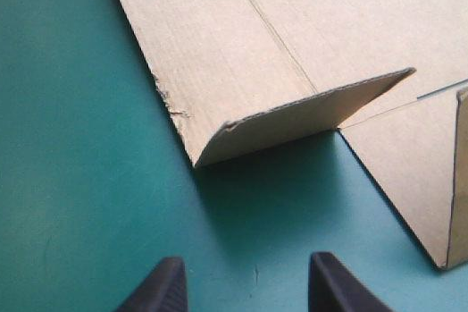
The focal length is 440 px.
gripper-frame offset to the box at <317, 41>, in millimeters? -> 55 mm right, 45 mm up, 232 mm forward
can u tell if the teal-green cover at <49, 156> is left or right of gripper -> left
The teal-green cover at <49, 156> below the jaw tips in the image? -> no
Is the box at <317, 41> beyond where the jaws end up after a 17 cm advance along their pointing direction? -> yes
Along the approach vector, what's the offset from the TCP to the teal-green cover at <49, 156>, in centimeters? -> approx. 15.5 cm
